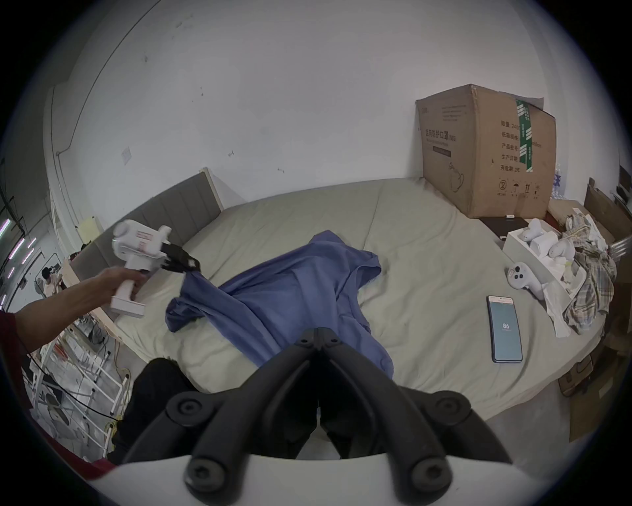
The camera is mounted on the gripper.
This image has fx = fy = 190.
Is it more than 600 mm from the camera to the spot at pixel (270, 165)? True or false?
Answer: true
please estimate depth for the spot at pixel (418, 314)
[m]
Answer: 0.322
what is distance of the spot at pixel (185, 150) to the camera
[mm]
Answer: 1108
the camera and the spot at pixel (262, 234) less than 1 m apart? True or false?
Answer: true
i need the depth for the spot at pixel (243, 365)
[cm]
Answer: 30.8
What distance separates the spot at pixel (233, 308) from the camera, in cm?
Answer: 37.1
